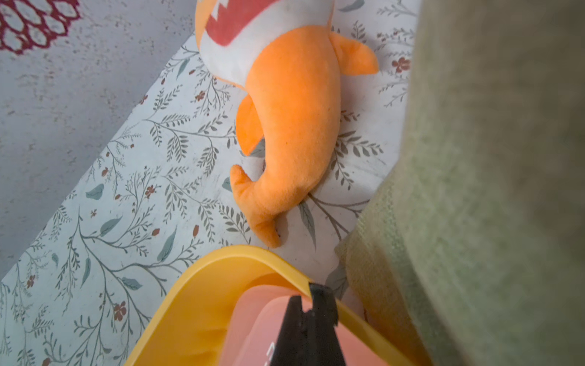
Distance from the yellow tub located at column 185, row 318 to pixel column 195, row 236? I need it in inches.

3.6 inches

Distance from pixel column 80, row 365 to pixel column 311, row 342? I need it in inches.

10.9 inches

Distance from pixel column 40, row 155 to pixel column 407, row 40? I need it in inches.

19.3 inches

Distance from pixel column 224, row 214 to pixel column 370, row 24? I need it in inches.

8.5 inches

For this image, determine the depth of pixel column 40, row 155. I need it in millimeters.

368 millimeters

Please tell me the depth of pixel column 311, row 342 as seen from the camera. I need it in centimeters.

7.4 centimeters

